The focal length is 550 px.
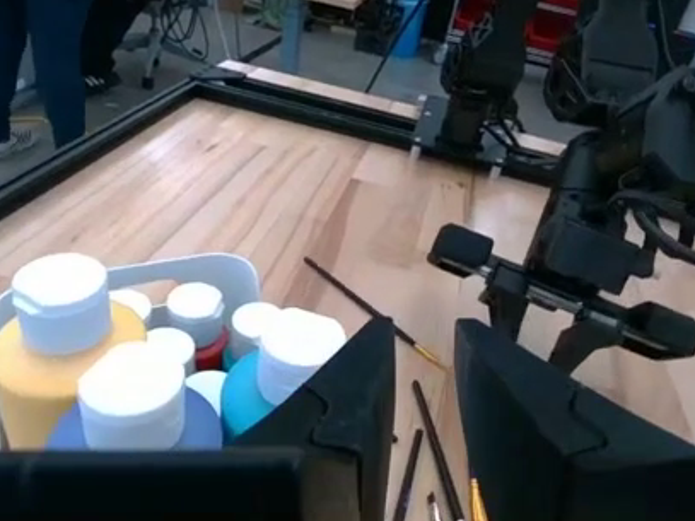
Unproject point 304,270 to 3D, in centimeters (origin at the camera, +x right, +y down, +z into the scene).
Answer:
(-3.6, 0.9, 48.3)

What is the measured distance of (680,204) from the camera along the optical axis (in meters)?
0.319

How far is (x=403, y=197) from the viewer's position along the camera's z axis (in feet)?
2.036

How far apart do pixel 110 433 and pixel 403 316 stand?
0.324m

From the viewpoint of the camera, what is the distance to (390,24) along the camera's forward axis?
7.262ft

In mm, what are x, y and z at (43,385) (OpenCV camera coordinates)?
(-96, 39, 179)

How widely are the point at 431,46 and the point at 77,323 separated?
445.8 cm

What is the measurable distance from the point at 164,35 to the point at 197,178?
106.46 inches

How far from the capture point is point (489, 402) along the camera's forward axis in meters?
0.081

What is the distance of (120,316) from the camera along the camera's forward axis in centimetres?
20.5

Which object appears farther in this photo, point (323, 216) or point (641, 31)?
point (323, 216)

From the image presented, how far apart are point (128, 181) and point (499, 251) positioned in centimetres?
37.7

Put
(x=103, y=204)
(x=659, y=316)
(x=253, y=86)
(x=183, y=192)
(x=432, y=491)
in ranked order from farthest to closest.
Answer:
(x=253, y=86) > (x=183, y=192) > (x=103, y=204) > (x=659, y=316) > (x=432, y=491)

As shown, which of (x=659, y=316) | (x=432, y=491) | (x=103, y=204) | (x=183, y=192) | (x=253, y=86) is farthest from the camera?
(x=253, y=86)

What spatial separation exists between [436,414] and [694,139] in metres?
0.234

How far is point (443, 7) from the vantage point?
13.434 feet

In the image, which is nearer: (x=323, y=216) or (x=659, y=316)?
(x=659, y=316)

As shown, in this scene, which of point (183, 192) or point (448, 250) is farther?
point (183, 192)

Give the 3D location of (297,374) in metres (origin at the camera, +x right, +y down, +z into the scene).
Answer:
(-0.015, 0.034, 0.168)

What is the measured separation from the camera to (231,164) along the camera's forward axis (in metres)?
0.619

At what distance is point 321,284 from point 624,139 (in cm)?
25.7

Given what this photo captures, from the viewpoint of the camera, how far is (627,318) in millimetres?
372

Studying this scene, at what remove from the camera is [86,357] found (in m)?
0.185
